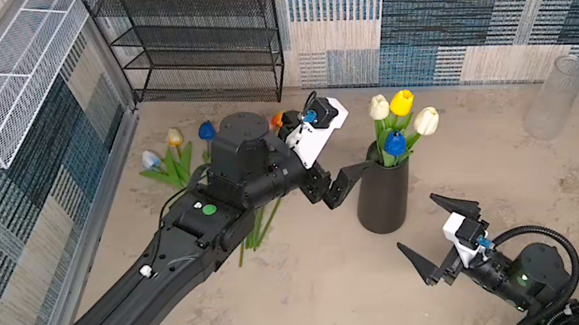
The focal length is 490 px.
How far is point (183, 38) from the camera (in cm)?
114.5
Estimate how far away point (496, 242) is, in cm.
66.0
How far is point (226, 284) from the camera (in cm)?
91.9
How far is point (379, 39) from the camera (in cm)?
117.4
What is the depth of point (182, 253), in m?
0.508
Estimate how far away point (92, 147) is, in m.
1.091
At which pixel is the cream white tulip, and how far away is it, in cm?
(426, 122), 76.0 cm
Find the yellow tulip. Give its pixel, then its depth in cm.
(402, 102), 78.9 cm
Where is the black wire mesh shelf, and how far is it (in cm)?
(184, 28), 112.8 cm
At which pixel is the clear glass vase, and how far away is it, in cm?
(552, 104), 106.0 cm
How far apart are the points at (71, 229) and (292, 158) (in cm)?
63.0
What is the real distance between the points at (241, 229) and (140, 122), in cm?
74.2
